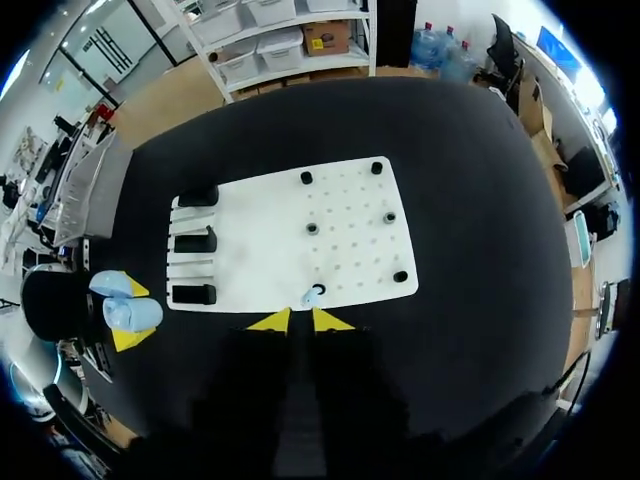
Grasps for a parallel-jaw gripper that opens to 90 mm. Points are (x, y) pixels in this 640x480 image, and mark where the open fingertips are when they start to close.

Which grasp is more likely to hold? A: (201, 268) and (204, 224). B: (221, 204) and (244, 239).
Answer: A

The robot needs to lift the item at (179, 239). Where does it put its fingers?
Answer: [[202, 229], [202, 262]]

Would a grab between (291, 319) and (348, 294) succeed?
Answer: No

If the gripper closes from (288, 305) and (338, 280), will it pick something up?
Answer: Yes

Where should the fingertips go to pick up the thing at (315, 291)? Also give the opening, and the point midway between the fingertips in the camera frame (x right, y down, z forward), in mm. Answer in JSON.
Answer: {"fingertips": [[304, 277], [323, 307]], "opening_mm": 35, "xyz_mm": [6, 58, 200]}

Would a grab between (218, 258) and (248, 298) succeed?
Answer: No

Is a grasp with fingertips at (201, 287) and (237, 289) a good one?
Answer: Yes

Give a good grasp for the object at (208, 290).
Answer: [[200, 295], [238, 294]]

